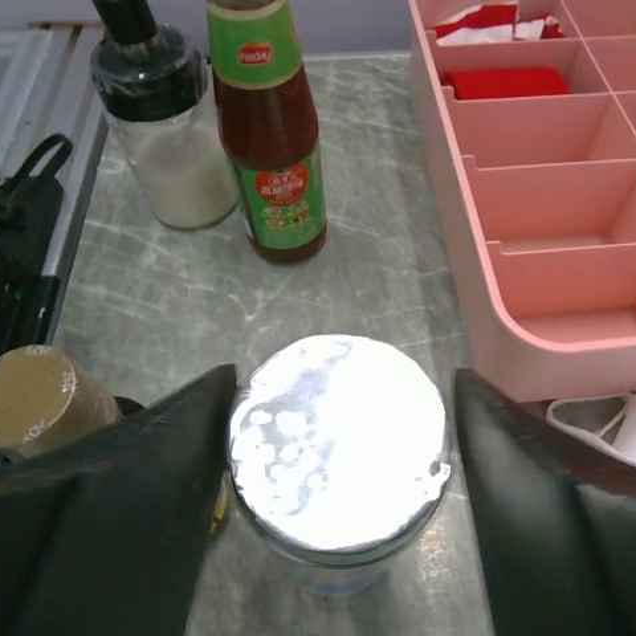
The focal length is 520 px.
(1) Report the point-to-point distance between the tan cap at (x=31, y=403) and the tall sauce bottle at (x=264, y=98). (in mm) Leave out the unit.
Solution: 168
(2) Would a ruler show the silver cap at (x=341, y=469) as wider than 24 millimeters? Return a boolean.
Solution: true
